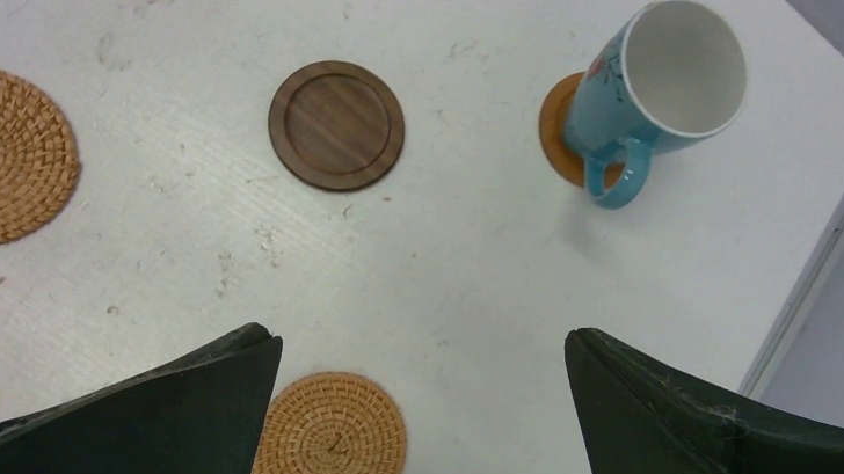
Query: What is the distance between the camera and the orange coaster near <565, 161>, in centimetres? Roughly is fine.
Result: 37 cm, roughly.
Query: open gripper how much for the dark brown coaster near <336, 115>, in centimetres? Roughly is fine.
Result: The dark brown coaster near <336, 115>: about 9 cm.
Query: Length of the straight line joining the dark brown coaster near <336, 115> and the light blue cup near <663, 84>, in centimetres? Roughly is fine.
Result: I get 22 cm.
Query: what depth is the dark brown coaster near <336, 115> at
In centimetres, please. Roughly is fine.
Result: It's 34 cm away.
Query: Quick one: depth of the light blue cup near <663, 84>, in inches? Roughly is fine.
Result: The depth is 13 in.
